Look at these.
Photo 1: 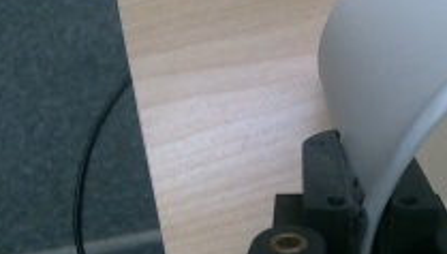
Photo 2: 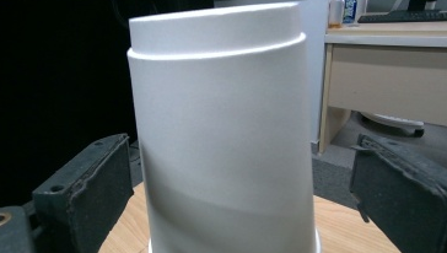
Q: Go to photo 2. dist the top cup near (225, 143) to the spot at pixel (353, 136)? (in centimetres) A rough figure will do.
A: 190 cm
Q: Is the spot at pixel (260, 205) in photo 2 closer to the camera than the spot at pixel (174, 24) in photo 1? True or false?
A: true
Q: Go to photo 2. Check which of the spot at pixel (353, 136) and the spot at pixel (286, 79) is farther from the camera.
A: the spot at pixel (353, 136)
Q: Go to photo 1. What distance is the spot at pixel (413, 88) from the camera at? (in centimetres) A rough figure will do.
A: 8 cm
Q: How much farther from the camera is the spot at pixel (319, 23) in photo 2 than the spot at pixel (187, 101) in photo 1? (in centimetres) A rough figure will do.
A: 111 cm
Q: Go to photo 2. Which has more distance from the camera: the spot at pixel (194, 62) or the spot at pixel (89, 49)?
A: the spot at pixel (89, 49)
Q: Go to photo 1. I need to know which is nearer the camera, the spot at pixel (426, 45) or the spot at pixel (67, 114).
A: the spot at pixel (426, 45)
